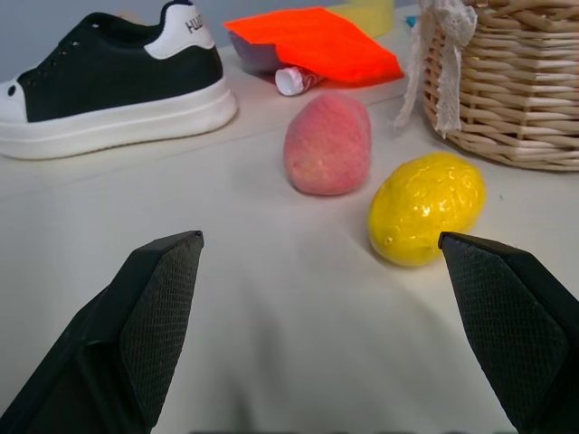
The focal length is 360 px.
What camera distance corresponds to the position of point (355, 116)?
23.2 cm

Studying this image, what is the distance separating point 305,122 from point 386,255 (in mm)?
103

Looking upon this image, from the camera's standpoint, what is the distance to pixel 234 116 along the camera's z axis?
15.26 inches

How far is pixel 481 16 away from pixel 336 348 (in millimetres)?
213

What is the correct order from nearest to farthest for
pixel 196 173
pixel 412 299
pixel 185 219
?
pixel 412 299, pixel 185 219, pixel 196 173

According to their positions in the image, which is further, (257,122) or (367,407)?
(257,122)

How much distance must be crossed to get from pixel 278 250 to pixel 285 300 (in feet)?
0.127

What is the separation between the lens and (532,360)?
0.211 feet

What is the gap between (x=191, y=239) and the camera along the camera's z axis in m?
0.095

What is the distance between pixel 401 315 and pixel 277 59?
0.333m

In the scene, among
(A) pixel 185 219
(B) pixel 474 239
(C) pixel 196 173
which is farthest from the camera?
(C) pixel 196 173

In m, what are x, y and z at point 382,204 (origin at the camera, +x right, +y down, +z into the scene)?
(0.046, -0.007, 0.178)

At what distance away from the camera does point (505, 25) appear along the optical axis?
20.7 cm

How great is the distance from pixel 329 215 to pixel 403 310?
0.275 ft

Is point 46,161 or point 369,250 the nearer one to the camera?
point 369,250

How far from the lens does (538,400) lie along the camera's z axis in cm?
6.2

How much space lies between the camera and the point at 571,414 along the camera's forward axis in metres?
0.056

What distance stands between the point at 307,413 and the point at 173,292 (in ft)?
0.294

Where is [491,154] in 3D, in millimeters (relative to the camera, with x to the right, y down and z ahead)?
(145, -46, 252)

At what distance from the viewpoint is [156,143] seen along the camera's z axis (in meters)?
0.359

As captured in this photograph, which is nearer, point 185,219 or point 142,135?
point 185,219

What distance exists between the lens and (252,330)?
0.172 metres

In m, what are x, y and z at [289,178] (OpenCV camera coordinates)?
(0.000, -0.031, 0.275)
